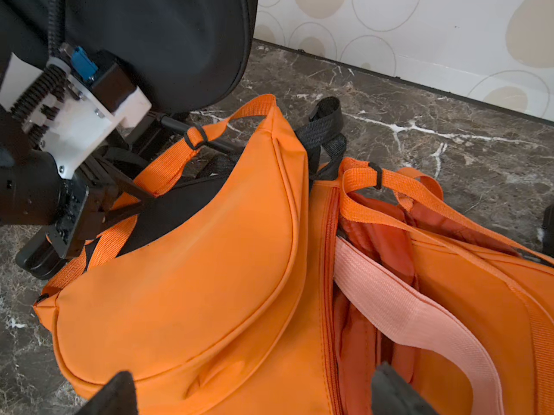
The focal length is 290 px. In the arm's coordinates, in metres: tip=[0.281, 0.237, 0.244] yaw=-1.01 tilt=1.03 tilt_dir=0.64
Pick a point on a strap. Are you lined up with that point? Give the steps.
Strap: at (417, 323)
Going straight down, the gripper lands at: (279, 400)
Error right in the image: about 0.103 m
Error up in the image: about 0.044 m
Image right, in the arm's axes = (cos(yaw), sin(yaw)) = (cos(-1.01), sin(-1.01)) = (0.532, -0.847)
Image up, in the arm's axes = (-sin(yaw), cos(yaw)) = (0.847, 0.532)
Move = error right * image right + error up * image up = 0.103 * (0.532, -0.847) + 0.044 * (0.847, 0.532) = (0.092, -0.064) m
Goal = tip + move = (0.281, 0.237) + (0.092, -0.064) = (0.373, 0.173) m
Distance to move = sqrt(0.092^2 + (-0.064)^2) = 0.112 m
Lined up (within 0.02 m)? 0.112 >= 0.02, so no
